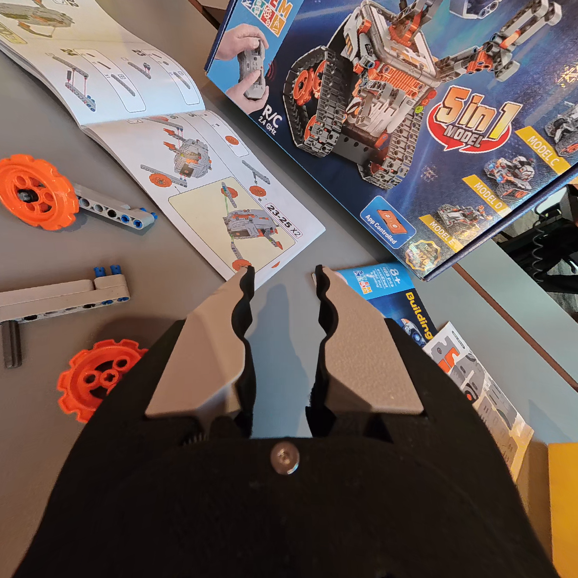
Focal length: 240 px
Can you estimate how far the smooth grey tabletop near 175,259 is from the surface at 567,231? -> 1.916 m
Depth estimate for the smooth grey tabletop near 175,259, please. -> 0.176 m
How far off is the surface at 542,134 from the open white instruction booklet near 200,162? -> 0.273 m
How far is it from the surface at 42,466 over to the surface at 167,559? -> 0.119 m
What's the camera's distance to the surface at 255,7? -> 0.219 m
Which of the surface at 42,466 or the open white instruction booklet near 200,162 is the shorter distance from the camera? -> The surface at 42,466
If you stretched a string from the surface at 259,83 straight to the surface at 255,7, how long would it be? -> 0.055 m
